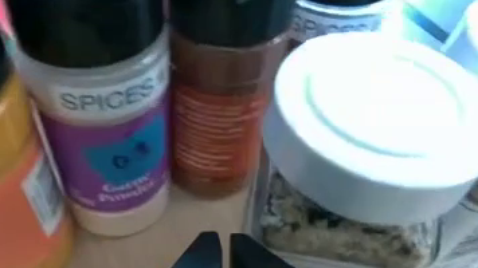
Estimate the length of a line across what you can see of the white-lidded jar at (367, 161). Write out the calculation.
Physical size ≈ 3.9 cm
Edges: (271, 103), (446, 210)
Apparent size = √((446 - 271)² + (210 - 103)²) = 205 px
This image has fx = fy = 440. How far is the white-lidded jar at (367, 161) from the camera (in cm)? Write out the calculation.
Depth = focal length · physical size / apparent size = 440 · 3.9 / 205 = 8.4 cm
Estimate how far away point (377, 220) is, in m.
0.084
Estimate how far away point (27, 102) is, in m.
0.125
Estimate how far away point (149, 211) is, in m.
0.181
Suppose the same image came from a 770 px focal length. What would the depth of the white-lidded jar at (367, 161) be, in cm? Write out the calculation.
Depth = focal length · physical size / apparent size = 770 · 3.9 / 205 = 14.6 cm
